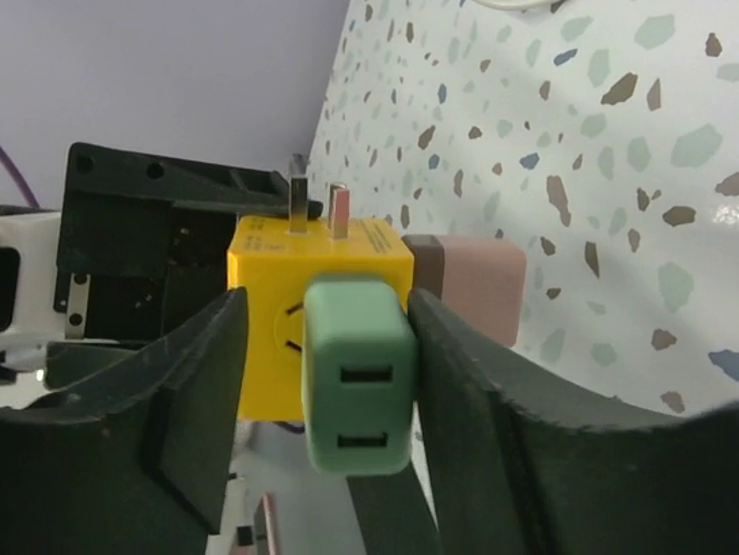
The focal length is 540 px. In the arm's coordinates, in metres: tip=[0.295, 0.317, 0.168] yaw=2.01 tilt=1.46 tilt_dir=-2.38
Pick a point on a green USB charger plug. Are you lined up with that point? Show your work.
Green USB charger plug: pixel (362, 343)
Going straight down, the gripper lands at: (716, 332)
Error right in the image ≈ 0.025 m, ignoring height (the point only appears left of the landing spot because of the viewpoint)
Error up in the image ≈ -0.016 m
Image right, in the arm's axes = (cos(yaw), sin(yaw)) = (cos(2.01), sin(2.01)) = (-0.425, 0.905)
Image up, in the arm's axes = (-sin(yaw), cos(yaw)) = (-0.905, -0.425)
Move = error right * image right + error up * image up = 0.025 * (-0.425, 0.905) + (-0.016) * (-0.905, -0.425) = (0.004, 0.029) m
Target = tip + move = (0.295, 0.317) + (0.004, 0.029) = (0.299, 0.346) m
Length of the move = sqrt(0.004^2 + 0.029^2) = 0.029 m
Lined up (within 0.02 m)? 0.029 >= 0.02, so no
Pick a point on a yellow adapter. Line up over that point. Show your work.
Yellow adapter: pixel (273, 259)
Going straight down, the gripper lands at: (716, 332)
Error right in the image ≈ -0.004 m
Error up in the image ≈ 0.012 m
Image right, in the arm's axes = (cos(yaw), sin(yaw)) = (cos(2.01), sin(2.01)) = (-0.425, 0.905)
Image up, in the arm's axes = (-sin(yaw), cos(yaw)) = (-0.905, -0.425)
Move = error right * image right + error up * image up = -0.004 * (-0.425, 0.905) + 0.012 * (-0.905, -0.425) = (-0.009, -0.009) m
Target = tip + move = (0.295, 0.317) + (-0.009, -0.009) = (0.286, 0.308) m
Length of the move = sqrt((-0.009)^2 + (-0.009)^2) = 0.013 m
Lined up before the move (within 0.02 m)? 0.013 < 0.02, so yes
